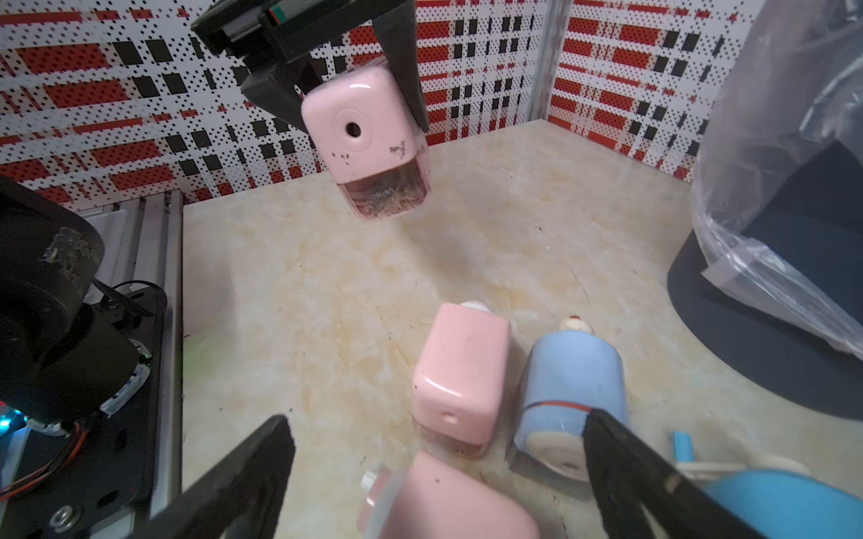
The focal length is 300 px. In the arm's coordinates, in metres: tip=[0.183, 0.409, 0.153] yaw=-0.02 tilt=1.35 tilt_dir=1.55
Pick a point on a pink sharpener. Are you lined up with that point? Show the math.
Pink sharpener: at (460, 371)
Going straight down, the gripper lands at: (433, 501)
Offset right in the image ≈ 0.015 m
Offset up in the image ≈ 0.059 m
Image right, in the arm's axes = (cos(yaw), sin(yaw)) = (cos(-0.02), sin(-0.02)) = (1.000, -0.020)
Image up, in the arm's axes = (-sin(yaw), cos(yaw)) = (0.020, 1.000)
Move = offset right * image right + offset up * image up = 0.015 * (1.000, -0.020) + 0.059 * (0.020, 1.000) = (0.016, 0.059) m
Target = tip + move = (0.183, 0.409) + (0.016, 0.059) = (0.199, 0.468) m
Distance to move = sqrt(0.016^2 + 0.059^2) = 0.061 m
Lined up (within 0.02 m)? 0.061 >= 0.02, so no
